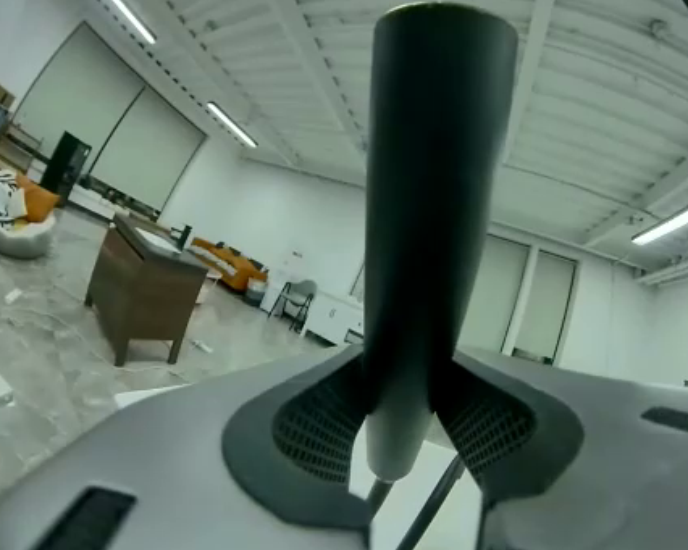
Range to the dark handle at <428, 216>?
6.1 cm

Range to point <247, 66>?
240.7 cm

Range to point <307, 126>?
334.8 cm

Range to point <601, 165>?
134.5 cm

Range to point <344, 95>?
233.0 cm

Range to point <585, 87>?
84.2 cm

